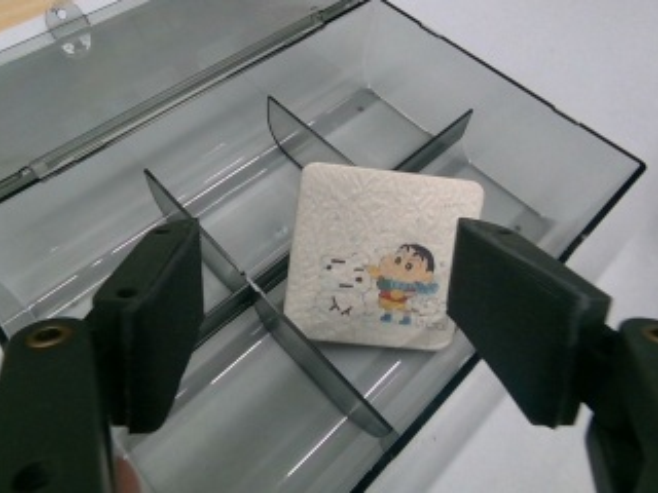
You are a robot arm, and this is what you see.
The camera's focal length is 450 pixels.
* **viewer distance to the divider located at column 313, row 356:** 5.3 in.
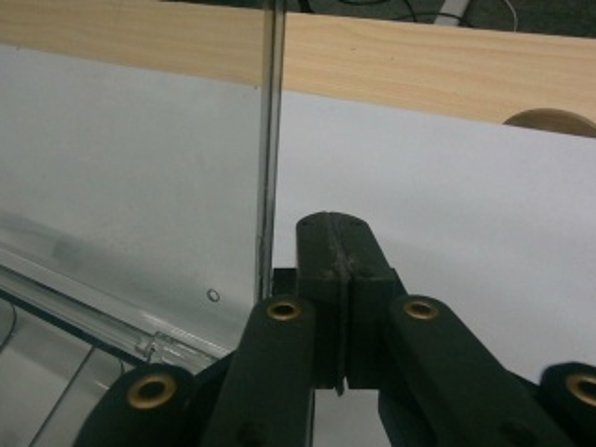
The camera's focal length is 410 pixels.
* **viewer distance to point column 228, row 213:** 7.0 in.
